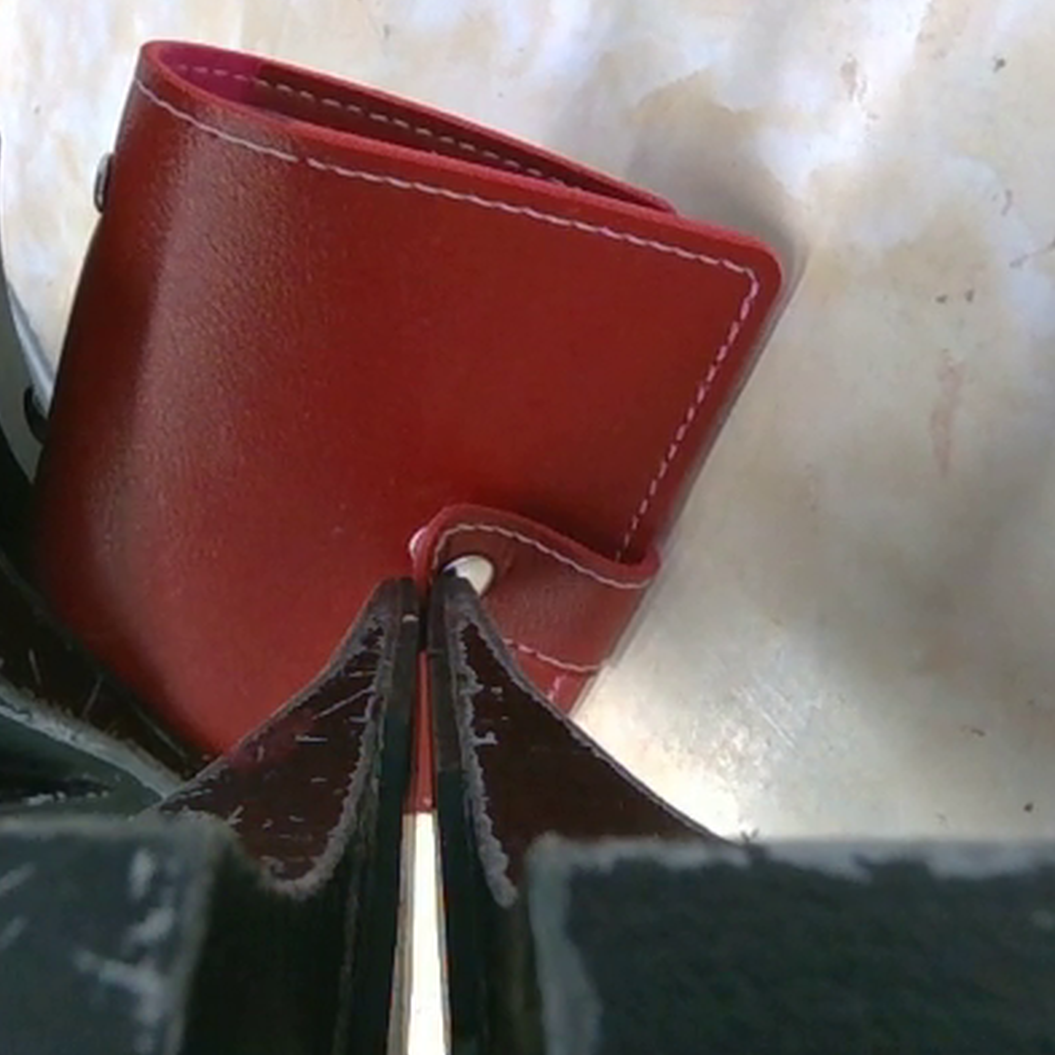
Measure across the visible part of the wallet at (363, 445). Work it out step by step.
Physical size ≈ 7.8 cm
Edges: (66, 346), (659, 544)
Apparent size = √((659 − 66)² + (544 − 346)²) = 625 px
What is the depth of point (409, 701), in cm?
10.4
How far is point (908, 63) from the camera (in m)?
0.120
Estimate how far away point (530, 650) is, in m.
0.158
